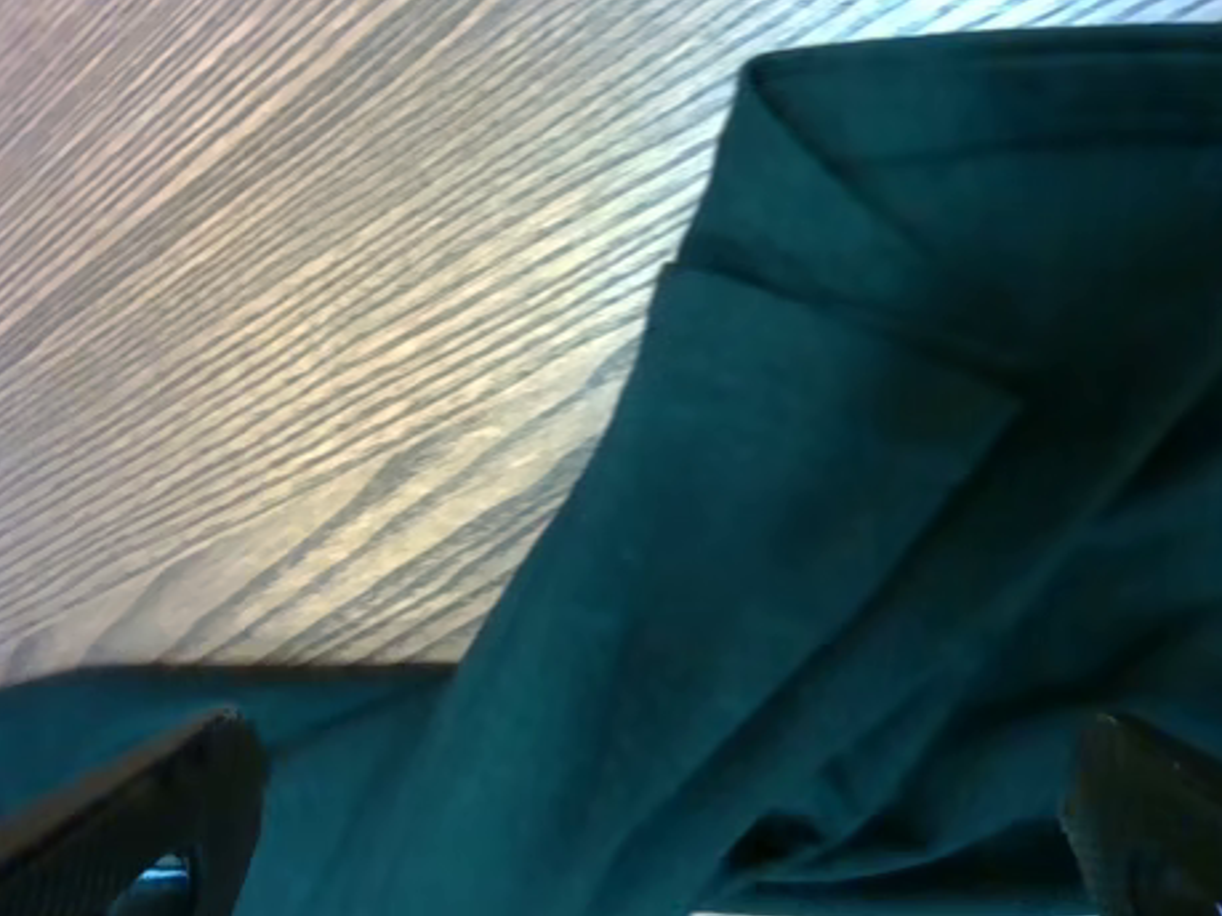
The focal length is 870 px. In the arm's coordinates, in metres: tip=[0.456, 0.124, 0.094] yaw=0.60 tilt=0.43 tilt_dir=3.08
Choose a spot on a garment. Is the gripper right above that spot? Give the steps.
Garment: at (1058, 454)
Where the gripper would land: (820, 532)
Offset right in the picture ≈ 0.046 m
Offset up in the picture ≈ 0.019 m
Picture right, in the arm's axes = (cos(yaw), sin(yaw)) = (cos(0.60), sin(0.60)) = (0.825, 0.565)
Picture up, in the arm's axes = (-sin(yaw), cos(yaw)) = (-0.565, 0.825)
Move = offset right × picture right + offset up × picture up = 0.046 × (0.825, 0.565) + 0.019 × (-0.565, 0.825) = (0.027, 0.042) m
New position = tip + move = (0.456, 0.124) + (0.027, 0.042) = (0.483, 0.166) m
Distance to move = √(0.027² + 0.042²) = 0.050 m
Lined up (within 0.02 m)? 0.050 ≥ 0.02, so no
